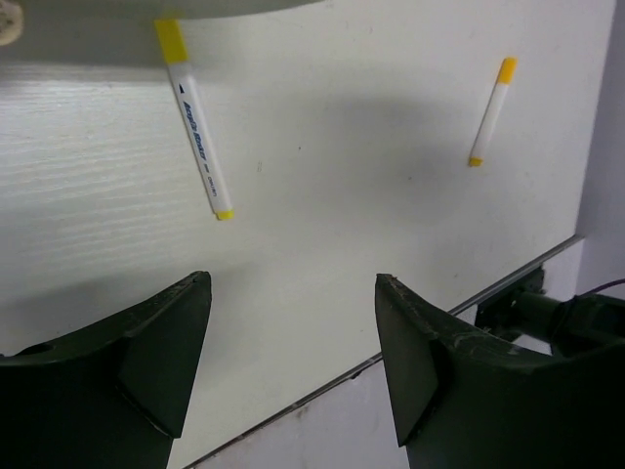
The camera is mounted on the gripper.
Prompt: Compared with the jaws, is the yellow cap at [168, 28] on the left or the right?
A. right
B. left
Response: B

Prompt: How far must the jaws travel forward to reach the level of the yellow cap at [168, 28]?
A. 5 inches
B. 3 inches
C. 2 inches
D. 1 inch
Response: A

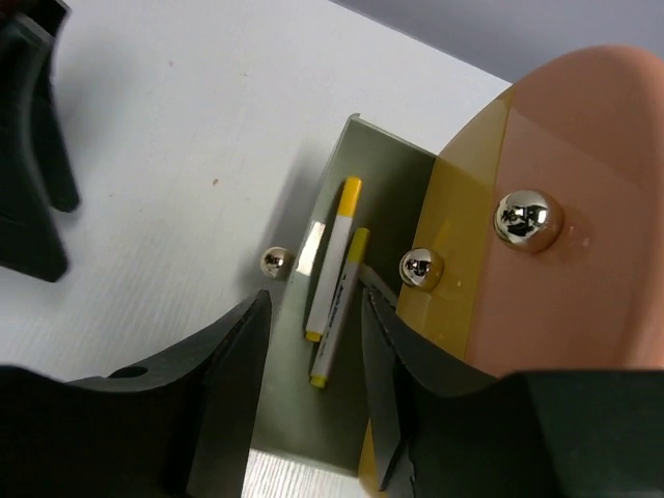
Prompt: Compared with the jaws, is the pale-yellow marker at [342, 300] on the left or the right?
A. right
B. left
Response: A

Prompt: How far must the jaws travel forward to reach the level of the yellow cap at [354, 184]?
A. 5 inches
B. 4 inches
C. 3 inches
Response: A

